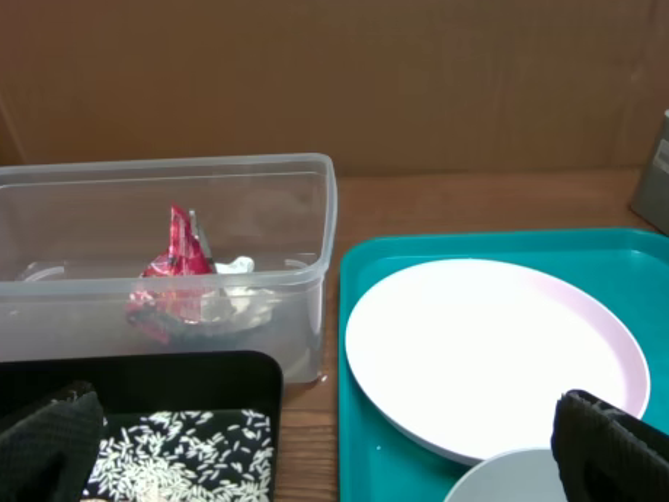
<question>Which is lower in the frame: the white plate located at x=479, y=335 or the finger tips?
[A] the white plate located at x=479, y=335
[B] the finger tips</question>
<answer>[B]</answer>
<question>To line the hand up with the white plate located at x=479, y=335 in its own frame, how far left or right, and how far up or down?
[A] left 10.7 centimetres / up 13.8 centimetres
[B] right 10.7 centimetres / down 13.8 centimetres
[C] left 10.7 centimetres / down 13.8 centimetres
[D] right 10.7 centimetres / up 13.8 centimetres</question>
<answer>[B]</answer>
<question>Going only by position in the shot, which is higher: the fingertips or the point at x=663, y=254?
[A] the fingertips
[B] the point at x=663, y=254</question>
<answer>[B]</answer>
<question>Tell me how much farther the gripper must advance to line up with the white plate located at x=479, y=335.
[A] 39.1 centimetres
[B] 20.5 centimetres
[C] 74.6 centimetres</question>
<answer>[B]</answer>
